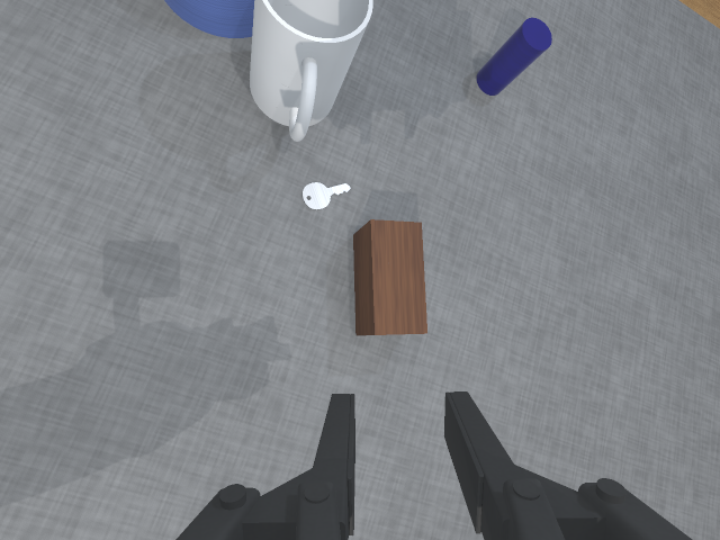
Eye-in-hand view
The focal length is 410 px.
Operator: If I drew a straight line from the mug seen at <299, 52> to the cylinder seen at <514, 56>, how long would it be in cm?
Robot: approx. 22.0 centimeters
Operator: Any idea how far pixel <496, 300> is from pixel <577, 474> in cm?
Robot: approx. 18.2 centimeters
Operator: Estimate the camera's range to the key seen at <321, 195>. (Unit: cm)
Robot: approx. 35.8 centimeters
